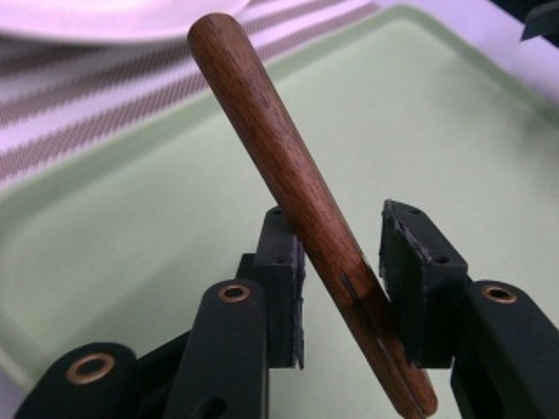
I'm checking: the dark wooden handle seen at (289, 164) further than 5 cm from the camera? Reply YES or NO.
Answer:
YES
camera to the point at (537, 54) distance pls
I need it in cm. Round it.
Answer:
41
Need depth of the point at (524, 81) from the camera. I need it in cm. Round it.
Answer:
36
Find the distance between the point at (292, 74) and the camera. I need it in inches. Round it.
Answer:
9
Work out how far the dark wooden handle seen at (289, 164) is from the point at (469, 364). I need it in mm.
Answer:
52
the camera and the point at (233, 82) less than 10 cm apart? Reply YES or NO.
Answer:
YES
